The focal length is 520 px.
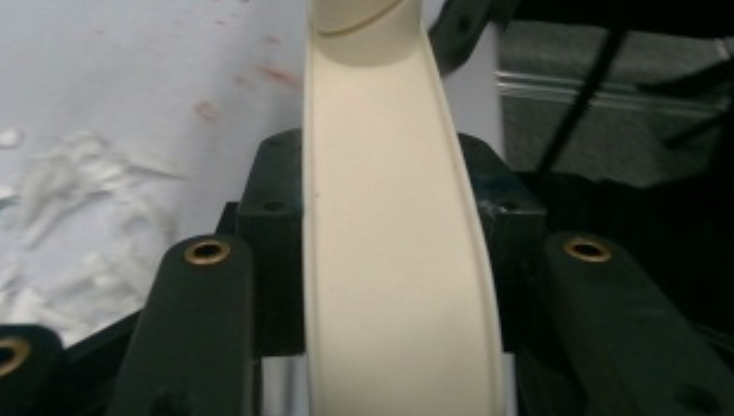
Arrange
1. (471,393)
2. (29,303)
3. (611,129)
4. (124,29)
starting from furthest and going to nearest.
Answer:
(611,129) → (124,29) → (29,303) → (471,393)

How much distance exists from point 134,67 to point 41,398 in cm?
26.6

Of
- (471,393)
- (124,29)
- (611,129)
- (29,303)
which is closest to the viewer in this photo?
(471,393)

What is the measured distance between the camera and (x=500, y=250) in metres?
0.09

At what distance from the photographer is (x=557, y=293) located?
0.236 feet

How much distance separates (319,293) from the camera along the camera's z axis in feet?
0.24

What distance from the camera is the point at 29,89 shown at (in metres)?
0.27

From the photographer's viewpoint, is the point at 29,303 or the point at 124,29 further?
the point at 124,29

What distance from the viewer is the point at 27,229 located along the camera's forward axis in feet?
0.72

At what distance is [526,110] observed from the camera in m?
1.32

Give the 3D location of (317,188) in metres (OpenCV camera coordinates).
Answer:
(-0.008, -0.003, 0.085)

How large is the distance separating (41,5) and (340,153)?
1.062ft

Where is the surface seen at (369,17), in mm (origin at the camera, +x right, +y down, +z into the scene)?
(0, -37, 99)

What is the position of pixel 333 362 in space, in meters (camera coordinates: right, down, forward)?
(-0.005, 0.021, 0.070)

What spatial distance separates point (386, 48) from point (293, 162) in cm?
2.9

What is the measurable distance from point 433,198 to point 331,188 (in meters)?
0.02

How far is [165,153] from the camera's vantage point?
0.810ft

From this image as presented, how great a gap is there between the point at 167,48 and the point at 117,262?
143mm

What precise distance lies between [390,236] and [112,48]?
0.915ft

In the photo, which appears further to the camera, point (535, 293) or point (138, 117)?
point (138, 117)

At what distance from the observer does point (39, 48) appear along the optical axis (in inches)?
11.40

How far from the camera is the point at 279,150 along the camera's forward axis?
10.4cm
